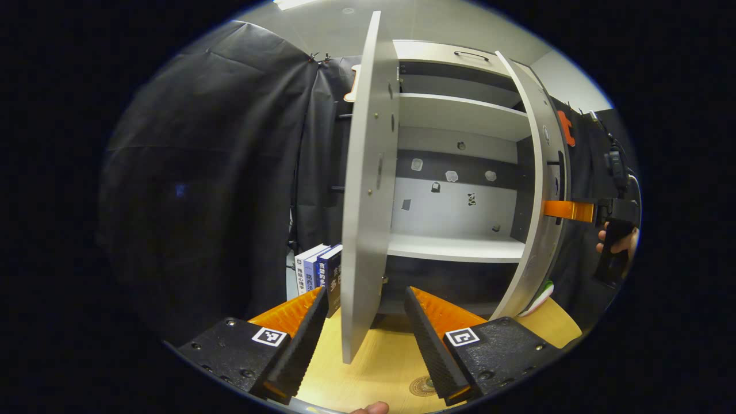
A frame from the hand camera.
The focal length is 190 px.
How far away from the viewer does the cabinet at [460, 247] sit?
around 449 mm
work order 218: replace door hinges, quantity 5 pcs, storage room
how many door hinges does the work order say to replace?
5 pcs
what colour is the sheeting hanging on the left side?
black
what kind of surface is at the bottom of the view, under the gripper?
it's a light, yellowish wood-look tabletop.
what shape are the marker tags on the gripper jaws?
they're square.
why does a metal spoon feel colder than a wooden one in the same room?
metal conducts heat away from your hand faster than wood does.
